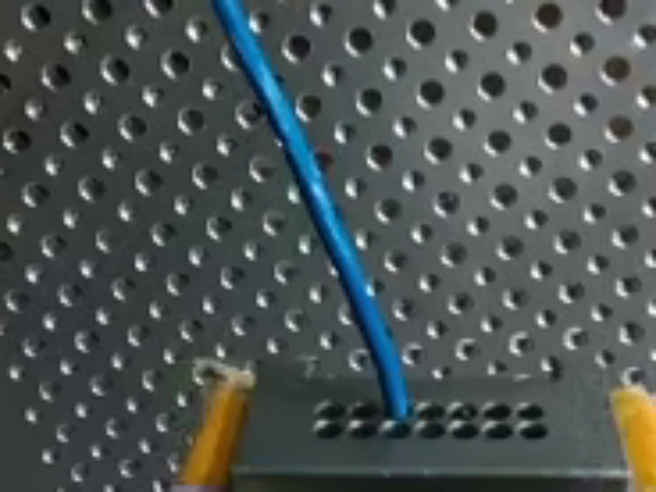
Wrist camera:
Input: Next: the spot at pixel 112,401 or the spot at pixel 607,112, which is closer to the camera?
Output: The spot at pixel 607,112.
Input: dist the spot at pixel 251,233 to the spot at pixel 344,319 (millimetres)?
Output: 48 mm.
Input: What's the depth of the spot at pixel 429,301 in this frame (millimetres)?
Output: 384 mm.
